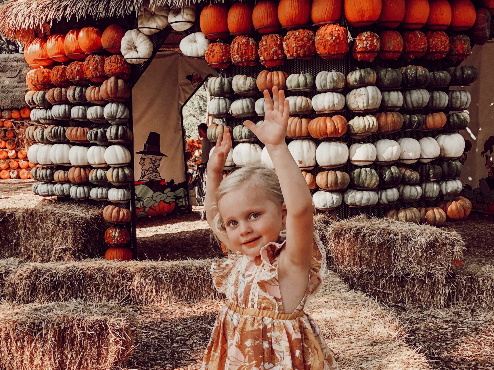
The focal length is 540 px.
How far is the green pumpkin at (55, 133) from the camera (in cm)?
716.0
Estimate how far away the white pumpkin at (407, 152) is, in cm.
596.5
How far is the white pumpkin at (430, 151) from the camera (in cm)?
604.3
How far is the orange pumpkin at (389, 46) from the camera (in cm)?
568.4
